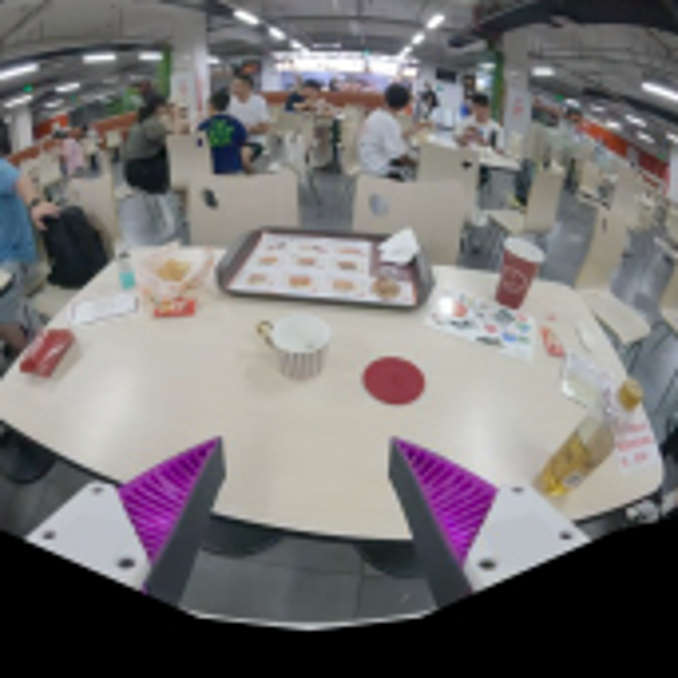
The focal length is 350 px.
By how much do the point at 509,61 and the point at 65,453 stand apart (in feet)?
24.94

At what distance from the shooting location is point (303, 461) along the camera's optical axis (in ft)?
1.29

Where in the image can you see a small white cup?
[295, 342]

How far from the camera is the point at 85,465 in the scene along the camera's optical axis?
33.7cm

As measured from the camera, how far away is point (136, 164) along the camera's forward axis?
202.9 centimetres

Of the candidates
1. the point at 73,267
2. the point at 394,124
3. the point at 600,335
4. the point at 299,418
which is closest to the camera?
the point at 299,418

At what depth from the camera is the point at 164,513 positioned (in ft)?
0.28

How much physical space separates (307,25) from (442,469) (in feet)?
24.79

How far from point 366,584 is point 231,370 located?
82.9cm

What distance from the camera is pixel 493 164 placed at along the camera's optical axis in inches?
74.18

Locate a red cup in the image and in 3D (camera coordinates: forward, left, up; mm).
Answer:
[517, 275], at (615, -357, 119)

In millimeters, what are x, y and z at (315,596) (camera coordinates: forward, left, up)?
(814, 51, -775)

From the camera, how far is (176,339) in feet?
1.78

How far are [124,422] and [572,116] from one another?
8438mm

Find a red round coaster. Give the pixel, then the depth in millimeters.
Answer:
(394, 378), 504 millimeters

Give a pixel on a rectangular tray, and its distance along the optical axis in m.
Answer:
(323, 267), 0.736 m

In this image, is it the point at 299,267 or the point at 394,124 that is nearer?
the point at 299,267

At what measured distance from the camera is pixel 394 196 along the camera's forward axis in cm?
94.3

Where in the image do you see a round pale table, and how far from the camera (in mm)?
(263, 430), 423 mm

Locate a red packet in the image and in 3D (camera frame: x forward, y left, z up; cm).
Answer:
(45, 350), at (44.2, 50.9, -3.2)

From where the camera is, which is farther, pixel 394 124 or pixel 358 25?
pixel 358 25

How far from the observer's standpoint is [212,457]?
0.12 meters

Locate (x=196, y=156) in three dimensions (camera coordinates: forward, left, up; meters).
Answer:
(2.001, 0.970, 1.252)
